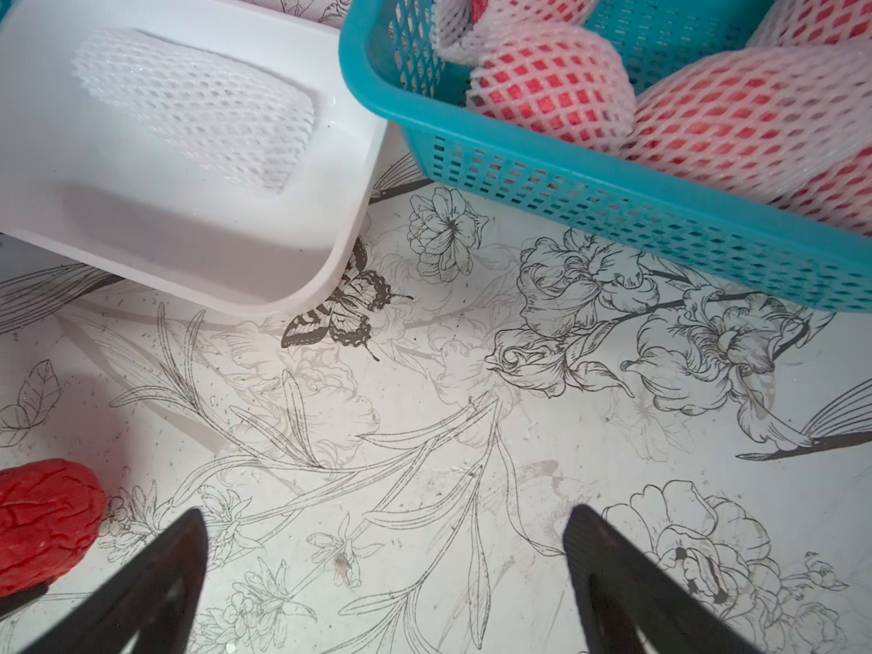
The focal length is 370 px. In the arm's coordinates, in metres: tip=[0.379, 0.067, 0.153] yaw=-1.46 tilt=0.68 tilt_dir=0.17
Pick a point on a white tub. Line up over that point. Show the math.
White tub: at (143, 244)
Spot straight below the gripper: (398, 458)
Error right in the picture ≈ -0.181 m
Error up in the picture ≈ 0.134 m
Picture right, in the arm's axes = (cos(yaw), sin(yaw)) = (cos(-1.46), sin(-1.46)) = (0.111, -0.994)
Picture up, in the arm's axes = (-sin(yaw), cos(yaw)) = (0.994, 0.111)
Move = error right × picture right + error up × picture up = -0.181 × (0.111, -0.994) + 0.134 × (0.994, 0.111) = (0.113, 0.195) m
Target = tip + move = (0.379, 0.067) + (0.113, 0.195) = (0.492, 0.262) m
Distance to move = √(0.113² + 0.195²) = 0.225 m
Already lined up (within 0.02 m)? 0.225 ≥ 0.02, so no
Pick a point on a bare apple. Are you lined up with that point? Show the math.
Bare apple: at (11, 526)
Spot straight below the gripper: (398, 458)
Error right in the picture ≈ -0.185 m
Error up in the picture ≈ -0.024 m
Picture right, in the arm's axes = (cos(yaw), sin(yaw)) = (cos(-1.46), sin(-1.46)) = (0.111, -0.994)
Picture up, in the arm's axes = (-sin(yaw), cos(yaw)) = (0.994, 0.111)
Move = error right × picture right + error up × picture up = -0.185 × (0.111, -0.994) + (-0.024) × (0.994, 0.111) = (-0.044, 0.181) m
Target = tip + move = (0.379, 0.067) + (-0.044, 0.181) = (0.335, 0.248) m
Distance to move = √((-0.044)² + 0.181²) = 0.186 m
Lined up (within 0.02 m)? 0.186 ≥ 0.02, so no
